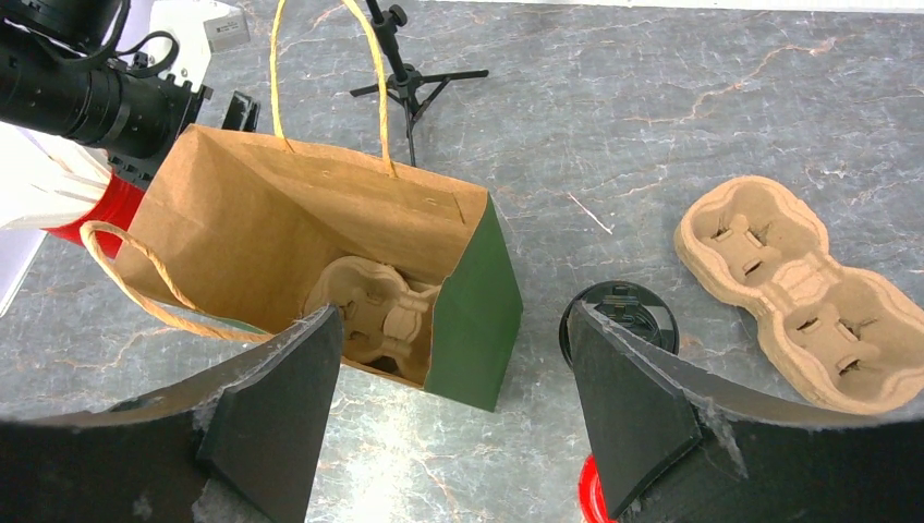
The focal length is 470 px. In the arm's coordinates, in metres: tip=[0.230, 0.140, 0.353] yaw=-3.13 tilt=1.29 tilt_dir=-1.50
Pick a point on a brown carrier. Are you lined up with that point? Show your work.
Brown carrier: pixel (376, 311)
Spot straight below the gripper: (526, 412)
Error right in the image ~ -0.153 m
Error up in the image ~ 0.105 m
Image right, in the arm's axes = (cos(yaw), sin(yaw)) = (cos(-3.13), sin(-3.13)) = (-1.000, -0.012)
Image up, in the arm's axes = (-sin(yaw), cos(yaw)) = (0.012, -1.000)
Move = error right * image right + error up * image up = -0.153 * (-1.000, -0.012) + 0.105 * (0.012, -1.000) = (0.154, -0.103) m
New position = tip + move = (0.230, 0.140) + (0.154, -0.103) = (0.384, 0.037) m
Length of the move = sqrt(0.154**2 + (-0.103)**2) = 0.185 m
Lined up (within 0.02 m)? 0.185 >= 0.02, so no
